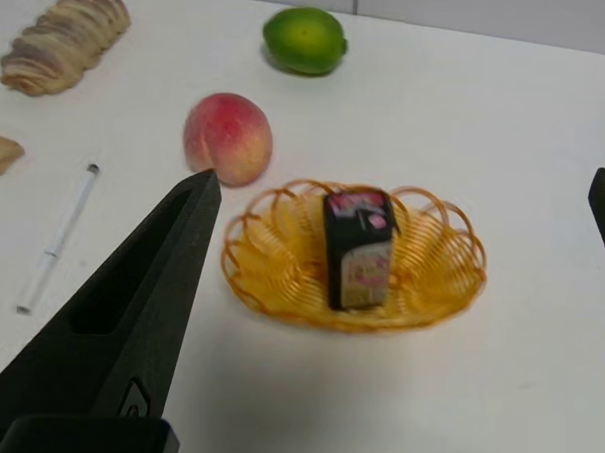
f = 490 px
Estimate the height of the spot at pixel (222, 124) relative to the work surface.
About 7.1 centimetres
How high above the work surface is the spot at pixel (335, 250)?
About 9.0 centimetres
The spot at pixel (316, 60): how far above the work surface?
About 3.4 centimetres
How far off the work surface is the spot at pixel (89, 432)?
About 28.7 centimetres
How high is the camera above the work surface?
About 35.0 centimetres
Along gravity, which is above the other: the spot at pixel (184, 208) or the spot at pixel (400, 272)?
The spot at pixel (184, 208)
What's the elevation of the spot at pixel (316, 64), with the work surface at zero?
About 2.9 centimetres
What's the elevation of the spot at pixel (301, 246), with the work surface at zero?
About 2.1 centimetres
